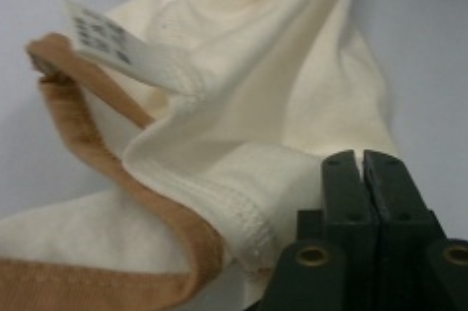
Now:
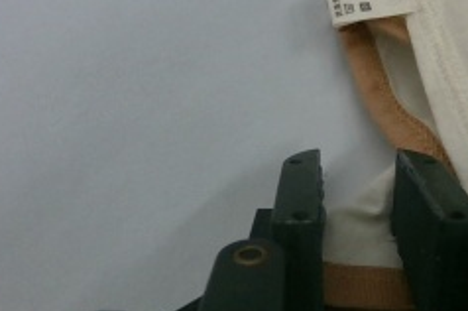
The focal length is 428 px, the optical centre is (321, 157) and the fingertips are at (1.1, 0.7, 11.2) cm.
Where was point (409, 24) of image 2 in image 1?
[172, 102]
